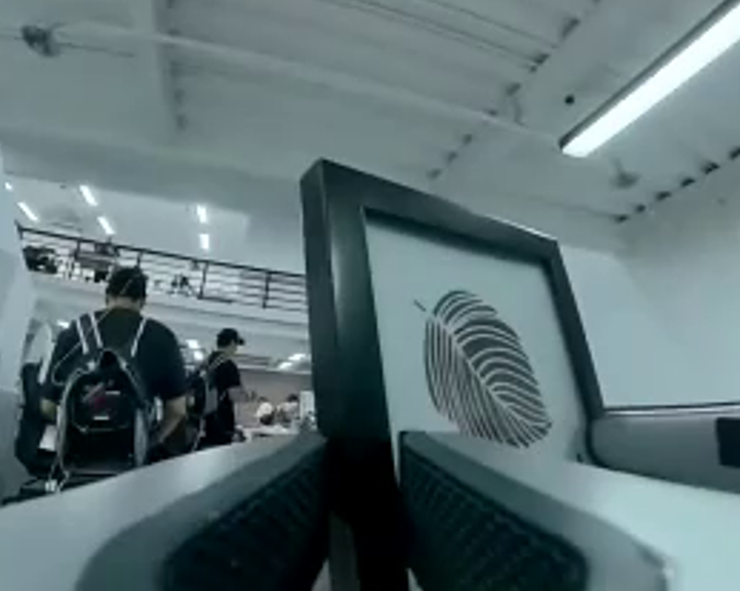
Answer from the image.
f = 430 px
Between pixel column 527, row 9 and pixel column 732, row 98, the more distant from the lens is pixel column 732, row 98.
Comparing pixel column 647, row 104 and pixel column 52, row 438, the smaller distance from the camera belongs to pixel column 647, row 104.
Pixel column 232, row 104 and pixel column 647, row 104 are 2.26m apart.
